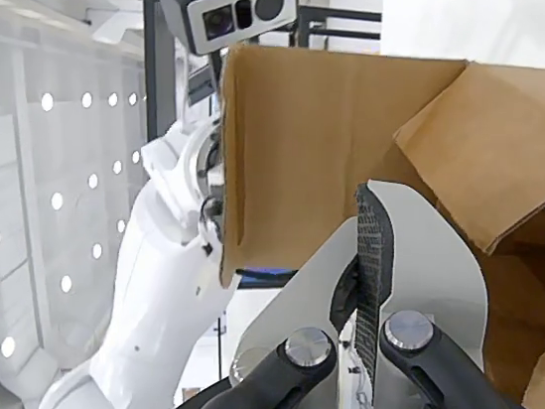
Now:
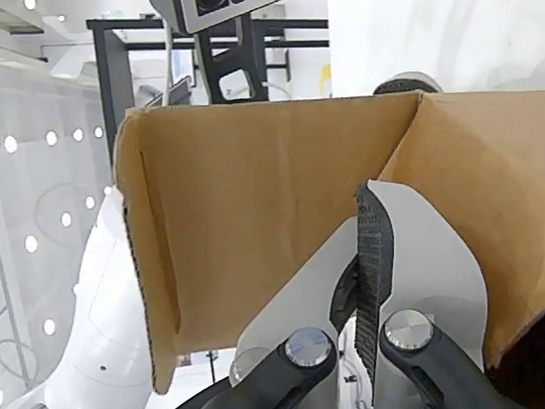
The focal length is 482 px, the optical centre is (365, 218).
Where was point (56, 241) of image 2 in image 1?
[81, 201]
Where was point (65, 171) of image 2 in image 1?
[96, 134]
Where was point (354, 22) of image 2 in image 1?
[406, 17]
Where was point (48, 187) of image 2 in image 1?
[79, 146]
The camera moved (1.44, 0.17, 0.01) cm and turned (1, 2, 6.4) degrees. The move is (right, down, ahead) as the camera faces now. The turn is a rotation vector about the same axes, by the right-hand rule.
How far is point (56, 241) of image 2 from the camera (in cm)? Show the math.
Match in image 1: (81, 201)
Lens distortion: small
Without the rotation = (81, 201) rotated by (-1, -2, -6.4) degrees = (58, 243)
Disparity in x = 58 - 56 = 2 px, too small to triangulate
Depth by eye ≈ 536.0 cm
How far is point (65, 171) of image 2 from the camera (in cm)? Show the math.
Match in image 1: (96, 134)
Lens distortion: small
Without the rotation = (96, 134) rotated by (-1, -2, -6.4) degrees = (67, 173)
Disparity in x = 67 - 65 = 2 px, too small to triangulate
Depth by eye ≈ 556.7 cm
